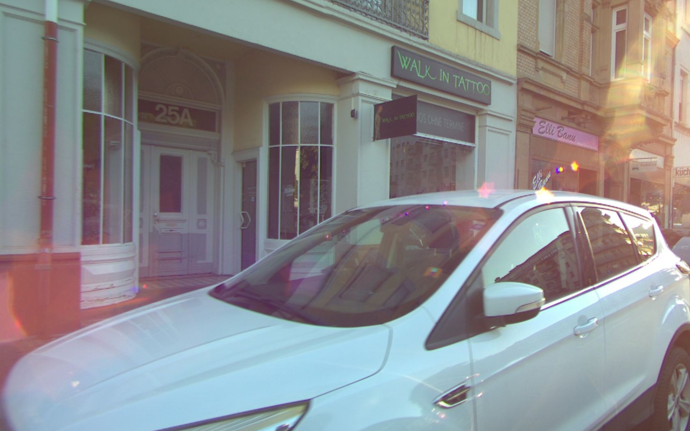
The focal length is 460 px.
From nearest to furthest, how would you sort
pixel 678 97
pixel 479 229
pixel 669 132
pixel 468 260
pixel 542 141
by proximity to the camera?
pixel 479 229 < pixel 468 260 < pixel 542 141 < pixel 669 132 < pixel 678 97

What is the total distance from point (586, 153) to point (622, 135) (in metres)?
2.22

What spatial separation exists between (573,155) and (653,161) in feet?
13.3

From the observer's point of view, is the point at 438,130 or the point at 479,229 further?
the point at 438,130

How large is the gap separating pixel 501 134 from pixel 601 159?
513cm

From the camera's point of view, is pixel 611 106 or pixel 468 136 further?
pixel 611 106

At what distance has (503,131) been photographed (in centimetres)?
1045

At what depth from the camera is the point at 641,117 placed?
42.2ft

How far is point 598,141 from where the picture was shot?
1345 centimetres

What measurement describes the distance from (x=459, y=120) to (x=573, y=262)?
7216 millimetres

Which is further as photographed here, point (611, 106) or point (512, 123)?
point (611, 106)

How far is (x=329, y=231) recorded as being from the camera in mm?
3012

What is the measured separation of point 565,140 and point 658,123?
4.54 m

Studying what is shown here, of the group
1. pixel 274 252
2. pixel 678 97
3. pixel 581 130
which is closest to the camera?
pixel 274 252

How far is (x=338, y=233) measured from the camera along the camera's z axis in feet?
9.83

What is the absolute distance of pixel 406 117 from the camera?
737 centimetres

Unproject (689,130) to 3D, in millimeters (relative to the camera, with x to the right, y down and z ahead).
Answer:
(14500, -3448, 19056)

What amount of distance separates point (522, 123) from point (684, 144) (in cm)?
1276

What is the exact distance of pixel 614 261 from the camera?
121 inches

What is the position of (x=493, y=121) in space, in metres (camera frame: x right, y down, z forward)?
(3.28, -1.99, 10.14)

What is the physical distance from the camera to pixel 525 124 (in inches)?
429

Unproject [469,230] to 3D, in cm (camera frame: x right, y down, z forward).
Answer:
(55, 7, 202)

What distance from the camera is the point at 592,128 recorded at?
13096 mm
